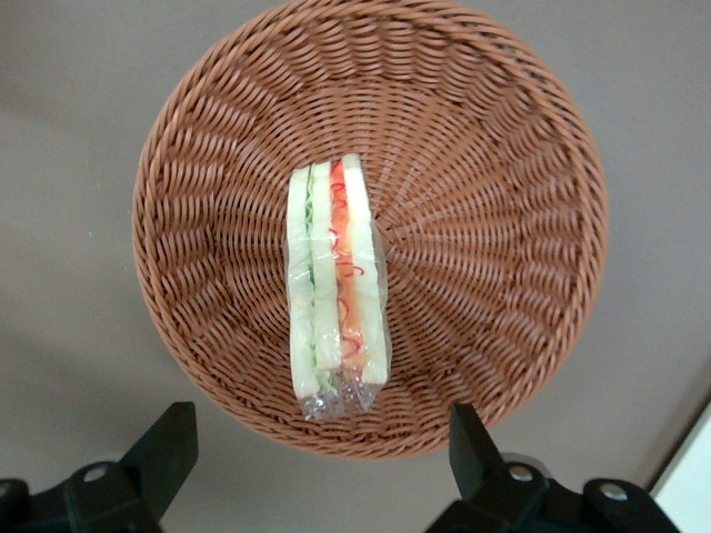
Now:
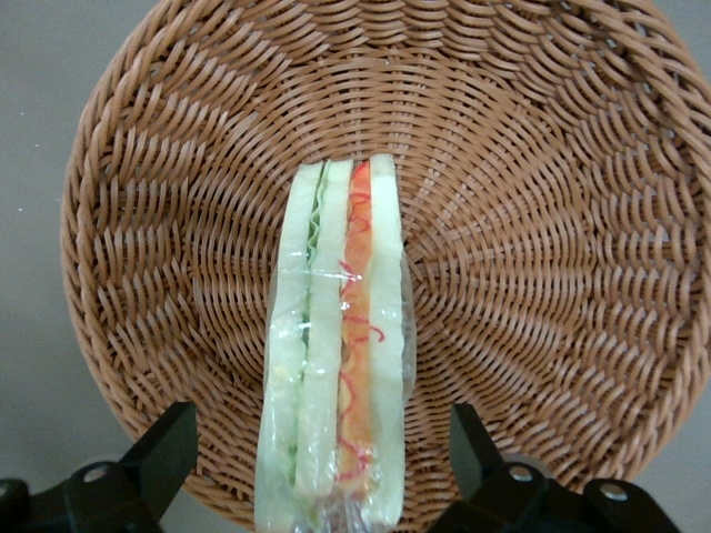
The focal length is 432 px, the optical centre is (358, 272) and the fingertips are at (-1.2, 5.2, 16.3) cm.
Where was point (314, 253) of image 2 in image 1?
[311, 226]
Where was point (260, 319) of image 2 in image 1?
[278, 289]
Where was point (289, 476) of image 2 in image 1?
[312, 360]
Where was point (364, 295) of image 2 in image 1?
[348, 248]
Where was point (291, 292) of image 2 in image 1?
[299, 253]
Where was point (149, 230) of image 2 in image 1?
[191, 233]
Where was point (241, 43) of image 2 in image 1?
[242, 91]
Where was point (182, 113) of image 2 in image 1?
[206, 145]
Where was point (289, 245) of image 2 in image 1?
[293, 224]
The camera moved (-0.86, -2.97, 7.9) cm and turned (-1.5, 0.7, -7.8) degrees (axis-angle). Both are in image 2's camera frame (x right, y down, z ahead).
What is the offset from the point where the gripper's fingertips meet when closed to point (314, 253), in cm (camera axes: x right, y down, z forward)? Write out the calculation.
In image 1: (311, 226)
Lens distortion: small
Corrected for the turn = (311, 226) rotated by (1.5, -0.7, 7.8) degrees = (313, 208)
Disparity in y = 208 − 253 = -45 px
Pixels from centre = 208 − 272 = -64 px
Depth = (focal length × move down − pixels from centre × move ahead) / disparity = (432 × (-2.97) − (-64) × 7.9) / (-45) = (-1283.04 − (-505.6)) / (-45) = -777.44 / (-45) = 17.3 cm
Right of the camera = (x − centre x) × depth / focal length = (314 − 358) × 17.3 / 432 = -1.8 cm
Down from the camera = (y − centre y) × depth / focal length = (253 − 272) × 17.3 / 432 = -0.8 cm
Offset = (right, down, depth) − fingertips = (-1.8, -0.8, 17.3) − (-1.2, 5.2, 16.3) = (-0.6, -6.0, 1.0) cm
If I closed now, would that point be between the fingertips? no
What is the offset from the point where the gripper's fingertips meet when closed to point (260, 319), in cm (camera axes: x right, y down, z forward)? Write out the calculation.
In image 1: (278, 289)
Lens distortion: small
Corrected for the turn = (278, 289) rotated by (1.5, -0.7, 7.8) degrees = (272, 266)
Disparity in y = 266 − 319 = -53 px
Pixels from centre = 266 − 272 = -6 px
Depth = (focal length × move down − pixels from centre × move ahead) / disparity = (432 × (-2.97) − (-6) × 7.9) / (-53) = (-1283.04 − (-47.4)) / (-53) = -1235.64 / (-53) = 23.3 cm
Right of the camera = (x − centre x) × depth / focal length = (260 − 358) × 23.3 / 432 = -5.3 cm
Down from the camera = (y − centre y) × depth / focal length = (319 − 272) × 23.3 / 432 = 2.5 cm
Offset = (right, down, depth) − fingertips = (-5.3, 2.5, 23.3) − (-1.2, 5.2, 16.3) = (-4.1, -2.7, 7.0) cm
If I closed now, would that point be between the fingertips? no
